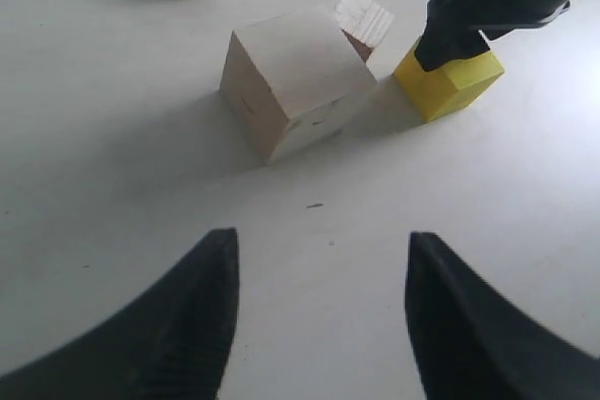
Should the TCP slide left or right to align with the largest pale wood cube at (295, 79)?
Should be left.
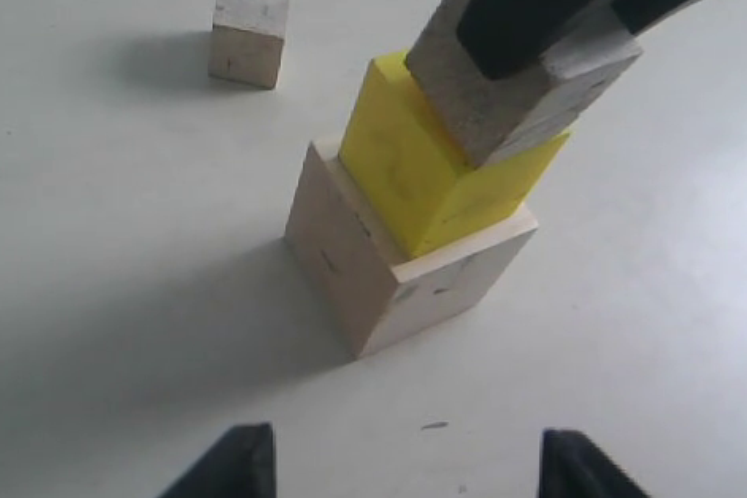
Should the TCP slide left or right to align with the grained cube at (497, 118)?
Should be right.
